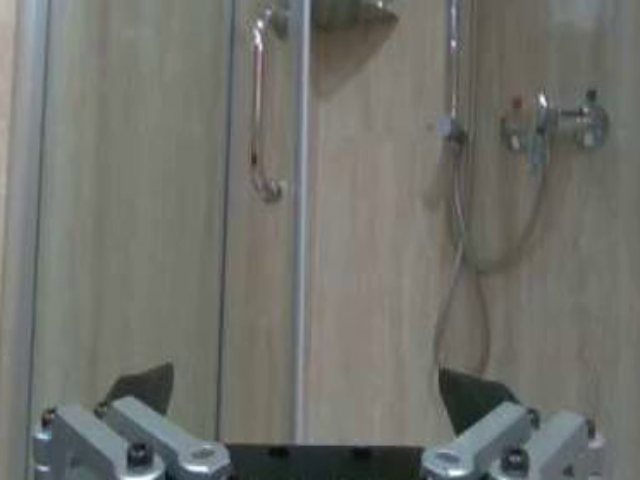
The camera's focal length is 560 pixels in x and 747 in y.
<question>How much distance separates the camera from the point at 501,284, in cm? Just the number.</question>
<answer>125.3</answer>
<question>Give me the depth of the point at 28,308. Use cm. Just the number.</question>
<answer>75.8</answer>
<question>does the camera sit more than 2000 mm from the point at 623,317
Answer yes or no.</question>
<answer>no</answer>
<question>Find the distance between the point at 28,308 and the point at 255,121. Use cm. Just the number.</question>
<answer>41.7</answer>
